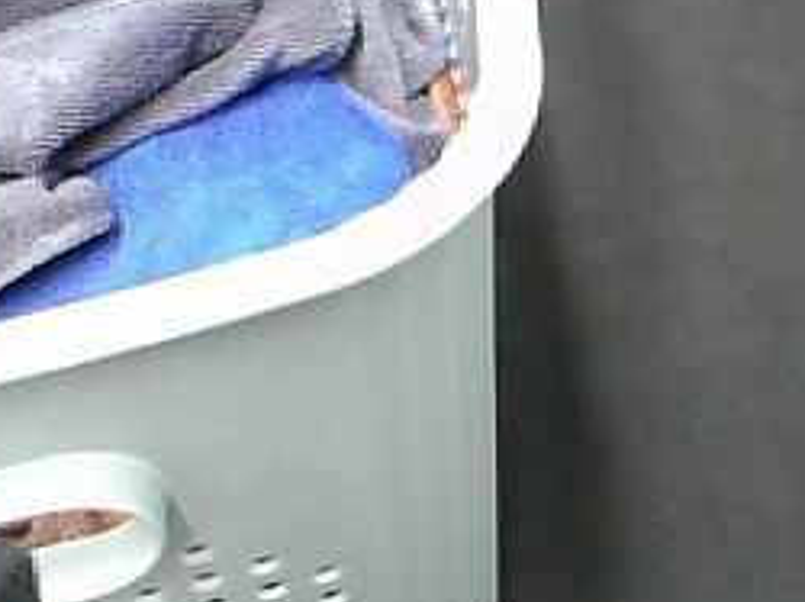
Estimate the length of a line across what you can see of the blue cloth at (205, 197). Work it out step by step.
True size ≈ 10.5 cm
Opposite edges: (6, 287), (382, 118)
Apparent size = √((382 − 6)² + (287 − 118)²) = 412 px
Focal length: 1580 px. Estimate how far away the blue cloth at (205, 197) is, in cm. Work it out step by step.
Depth = focal length × true size ÷ apparent size = 1580 × 10.5 ÷ 412 = 40.3 cm
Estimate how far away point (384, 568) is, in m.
0.301
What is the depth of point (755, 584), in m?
0.395
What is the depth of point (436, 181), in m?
0.229
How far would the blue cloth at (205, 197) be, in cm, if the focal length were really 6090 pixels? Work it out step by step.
Depth = focal length × true size ÷ apparent size = 6090 × 10.5 ÷ 412 = 155.2 cm
